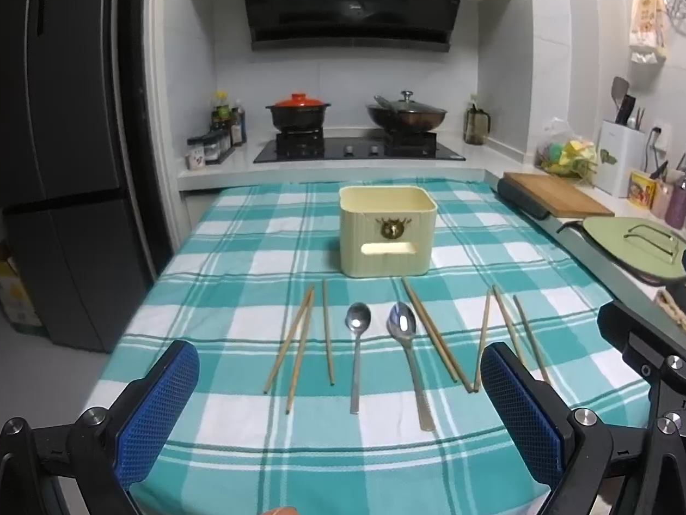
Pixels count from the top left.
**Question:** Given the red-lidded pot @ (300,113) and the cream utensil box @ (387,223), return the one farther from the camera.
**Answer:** I'd go with the red-lidded pot.

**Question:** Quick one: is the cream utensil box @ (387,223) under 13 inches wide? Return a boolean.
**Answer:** true

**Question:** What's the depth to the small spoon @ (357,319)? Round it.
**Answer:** I'd estimate 18 inches.

